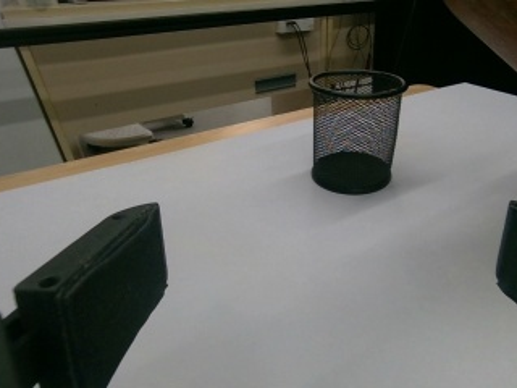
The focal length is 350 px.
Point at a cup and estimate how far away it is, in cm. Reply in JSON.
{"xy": [354, 131], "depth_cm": 30.7}
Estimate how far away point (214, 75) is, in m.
1.461
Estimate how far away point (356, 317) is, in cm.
21.7
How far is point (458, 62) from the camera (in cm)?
149.6
